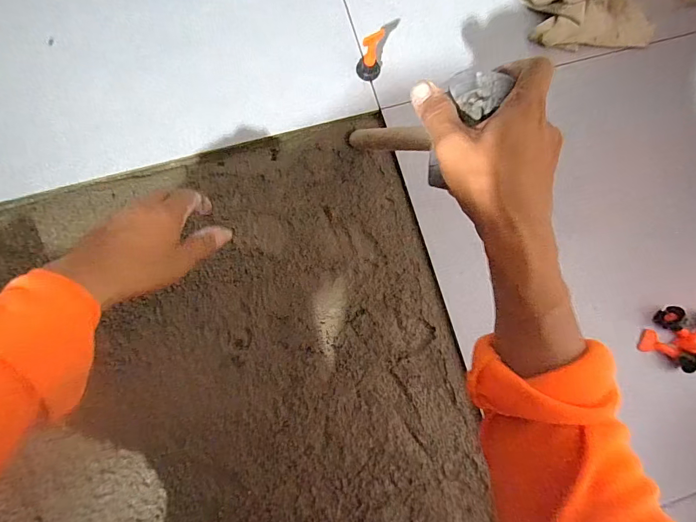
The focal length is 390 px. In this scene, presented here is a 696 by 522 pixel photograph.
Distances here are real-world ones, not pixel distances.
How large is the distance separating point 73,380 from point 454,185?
1.008ft

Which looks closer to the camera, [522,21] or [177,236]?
[177,236]

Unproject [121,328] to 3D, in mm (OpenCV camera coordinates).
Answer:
(-285, 86, 493)

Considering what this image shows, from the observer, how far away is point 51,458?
466 millimetres

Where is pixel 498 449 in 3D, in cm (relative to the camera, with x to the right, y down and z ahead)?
(10.3, 12.9, 26.8)

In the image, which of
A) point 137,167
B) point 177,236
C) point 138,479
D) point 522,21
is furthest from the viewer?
point 522,21

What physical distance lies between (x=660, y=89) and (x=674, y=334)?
373 mm

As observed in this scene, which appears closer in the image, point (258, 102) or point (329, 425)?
point (329, 425)

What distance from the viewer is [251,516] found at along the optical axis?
470 millimetres

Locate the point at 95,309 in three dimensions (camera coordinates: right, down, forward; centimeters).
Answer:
(-18.2, 3.5, 28.2)

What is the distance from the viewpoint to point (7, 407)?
23.9 centimetres

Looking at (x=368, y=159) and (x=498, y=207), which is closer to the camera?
(x=498, y=207)

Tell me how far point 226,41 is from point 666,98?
66.3cm

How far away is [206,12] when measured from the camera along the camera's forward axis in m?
0.56

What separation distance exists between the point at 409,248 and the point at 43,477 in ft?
1.71

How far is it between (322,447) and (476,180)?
1.256ft

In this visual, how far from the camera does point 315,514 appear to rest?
0.47 meters

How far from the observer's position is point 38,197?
1.672 ft

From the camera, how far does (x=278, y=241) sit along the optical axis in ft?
1.70

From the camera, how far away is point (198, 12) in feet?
1.84

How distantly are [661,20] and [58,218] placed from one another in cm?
91.0

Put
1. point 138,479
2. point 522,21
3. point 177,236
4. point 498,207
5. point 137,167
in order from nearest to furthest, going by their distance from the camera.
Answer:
point 498,207 < point 177,236 < point 138,479 < point 137,167 < point 522,21

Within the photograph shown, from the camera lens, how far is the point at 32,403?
0.25 meters
